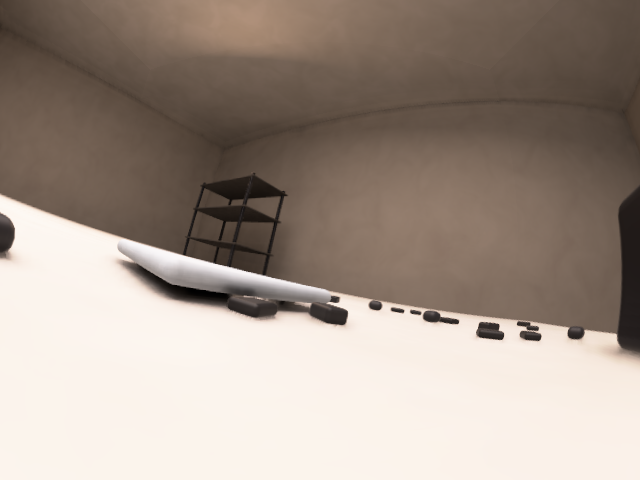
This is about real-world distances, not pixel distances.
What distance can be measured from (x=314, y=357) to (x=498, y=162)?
104.19 inches

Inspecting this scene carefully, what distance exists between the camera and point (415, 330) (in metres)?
0.20

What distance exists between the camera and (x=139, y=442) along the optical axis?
17 mm

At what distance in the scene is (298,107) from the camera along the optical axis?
311.3 centimetres

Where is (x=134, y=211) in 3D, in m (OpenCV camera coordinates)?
(-3.055, -0.469, 3.350)

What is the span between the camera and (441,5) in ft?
4.03

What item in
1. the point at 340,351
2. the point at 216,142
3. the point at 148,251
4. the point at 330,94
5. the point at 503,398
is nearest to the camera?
the point at 503,398

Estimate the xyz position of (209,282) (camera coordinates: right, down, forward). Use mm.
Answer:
(-59, 23, 125)

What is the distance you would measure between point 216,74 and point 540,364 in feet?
11.84

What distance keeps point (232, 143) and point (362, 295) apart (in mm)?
3785

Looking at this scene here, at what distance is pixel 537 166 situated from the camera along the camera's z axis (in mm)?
1684

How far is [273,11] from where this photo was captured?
1.62m

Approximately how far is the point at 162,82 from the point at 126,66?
2.193ft

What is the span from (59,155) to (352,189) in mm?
4308

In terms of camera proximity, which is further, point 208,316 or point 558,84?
point 558,84

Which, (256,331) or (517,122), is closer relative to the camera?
(256,331)

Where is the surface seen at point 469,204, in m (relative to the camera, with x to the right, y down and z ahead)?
(1.375, -0.326, 2.021)

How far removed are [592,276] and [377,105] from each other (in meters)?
2.98

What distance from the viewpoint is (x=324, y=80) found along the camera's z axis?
2.52 meters

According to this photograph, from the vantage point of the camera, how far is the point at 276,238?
3.21m

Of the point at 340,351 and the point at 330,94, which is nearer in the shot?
the point at 340,351

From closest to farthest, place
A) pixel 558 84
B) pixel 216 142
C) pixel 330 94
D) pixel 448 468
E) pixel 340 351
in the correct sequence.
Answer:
pixel 448 468 < pixel 340 351 < pixel 558 84 < pixel 330 94 < pixel 216 142

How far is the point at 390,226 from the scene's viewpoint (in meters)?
2.41
